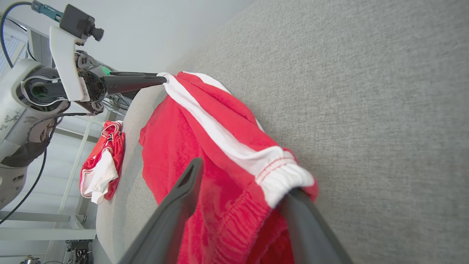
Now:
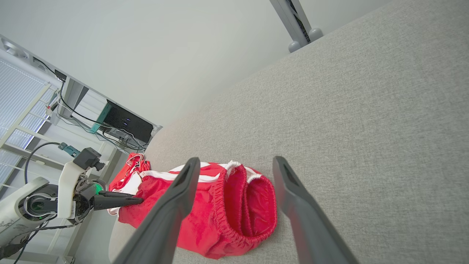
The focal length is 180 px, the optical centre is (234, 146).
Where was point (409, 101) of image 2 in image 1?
out of view
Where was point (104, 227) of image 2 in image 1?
hidden
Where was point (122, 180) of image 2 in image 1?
[93, 158]
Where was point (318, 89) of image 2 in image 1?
[368, 22]
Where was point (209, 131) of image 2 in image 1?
hidden
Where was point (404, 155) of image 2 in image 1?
out of view
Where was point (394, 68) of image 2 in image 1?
out of view
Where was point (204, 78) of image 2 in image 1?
[190, 20]
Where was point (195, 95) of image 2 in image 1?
[181, 44]
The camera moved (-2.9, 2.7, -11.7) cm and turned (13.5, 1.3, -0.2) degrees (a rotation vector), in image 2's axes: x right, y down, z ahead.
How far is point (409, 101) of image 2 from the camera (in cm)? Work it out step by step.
In image 1: out of view, so can't triangulate
Depth ≈ 17.8 cm
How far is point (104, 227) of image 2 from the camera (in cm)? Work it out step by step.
In image 1: hidden, so can't triangulate
Depth ≈ 179.3 cm
